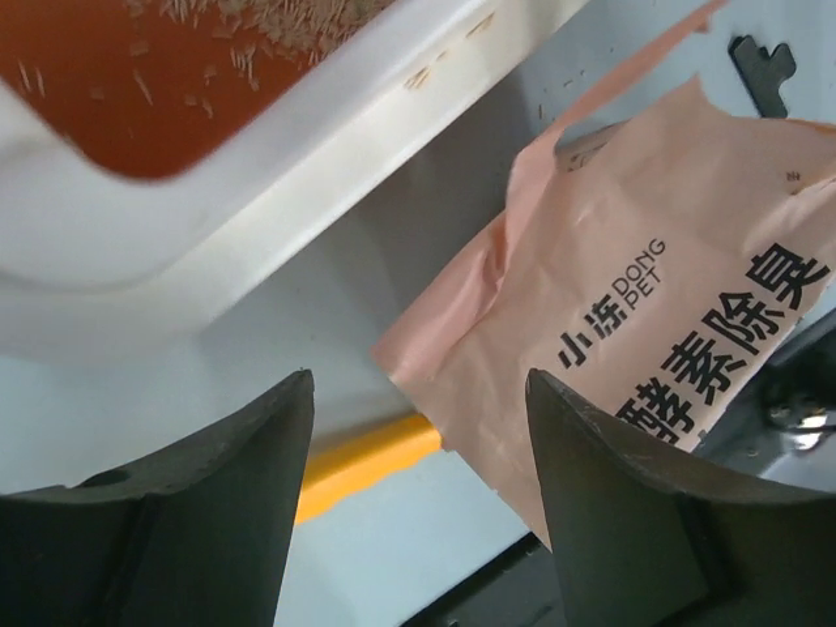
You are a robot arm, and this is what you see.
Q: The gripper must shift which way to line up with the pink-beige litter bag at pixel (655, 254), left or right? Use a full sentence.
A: In this image, the pink-beige litter bag at pixel (655, 254) sits on the gripper's right.
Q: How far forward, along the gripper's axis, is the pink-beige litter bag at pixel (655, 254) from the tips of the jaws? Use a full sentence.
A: The remaining forward travel before the fingers are even with the pink-beige litter bag at pixel (655, 254) is 6.7 centimeters.
